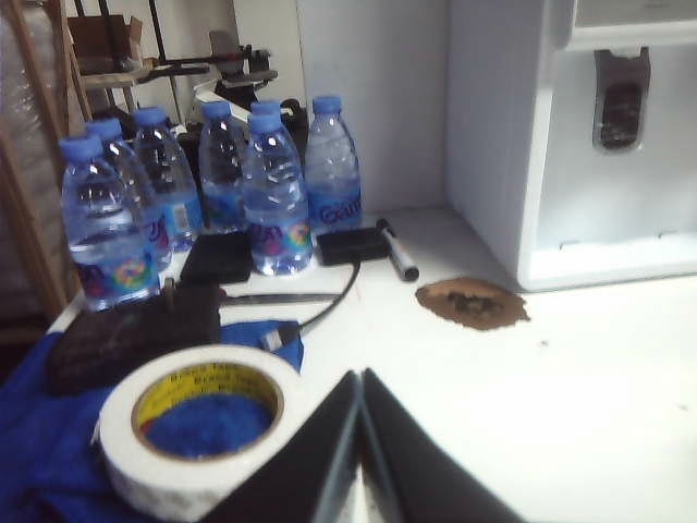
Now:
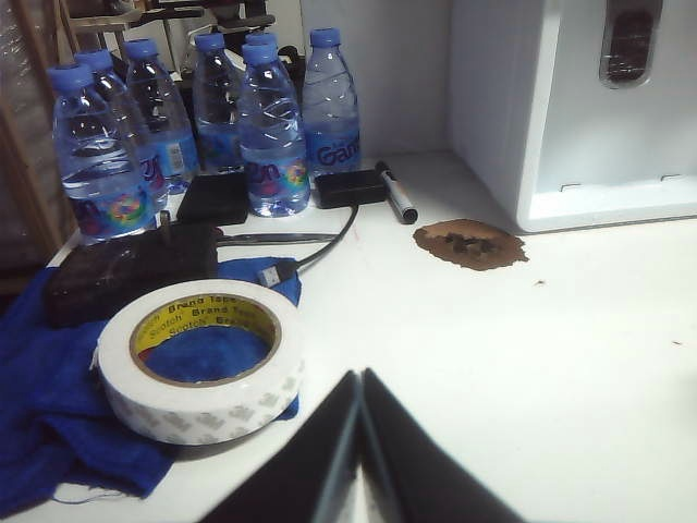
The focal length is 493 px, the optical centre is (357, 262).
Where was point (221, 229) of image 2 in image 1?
[224, 289]
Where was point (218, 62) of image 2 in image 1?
[223, 127]
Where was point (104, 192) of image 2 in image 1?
[109, 254]
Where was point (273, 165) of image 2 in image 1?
[276, 226]
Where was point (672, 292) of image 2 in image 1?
[676, 354]
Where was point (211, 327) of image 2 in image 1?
[213, 395]
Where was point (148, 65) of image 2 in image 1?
[156, 131]
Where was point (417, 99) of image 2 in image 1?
[416, 158]
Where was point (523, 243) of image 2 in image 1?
[524, 302]
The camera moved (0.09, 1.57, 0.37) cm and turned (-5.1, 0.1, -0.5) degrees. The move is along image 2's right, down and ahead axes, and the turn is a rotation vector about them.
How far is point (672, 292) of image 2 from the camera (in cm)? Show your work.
In image 1: (676, 354)
Lens distortion: small
With the camera's turn undone = (676, 354) rotated by (5.1, -0.1, 0.5) degrees = (670, 312)
Disparity in y = 312 - 292 = 20 px
Pixels from centre = 312 - 262 = 50 px
Depth = (focal length * move down - pixels from centre * move ahead) / disparity = (493 * 1.57 - 50 * 0.37) / 20 = (774.01 - 18.5) / 20 = 755.51 / 20 = 37.8 cm
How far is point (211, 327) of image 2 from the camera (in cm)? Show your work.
In image 1: (213, 395)
Lens distortion: small
With the camera's turn undone = (213, 395) rotated by (5.1, -0.1, 0.5) degrees = (214, 348)
Disparity in y = 348 - 327 = 21 px
Pixels from centre = 348 - 262 = 86 px
Depth = (focal length * move down - pixels from centre * move ahead) / disparity = (493 * 1.57 - 86 * 0.37) / 21 = (774.01 - 31.82) / 21 = 742.19 / 21 = 35.3 cm
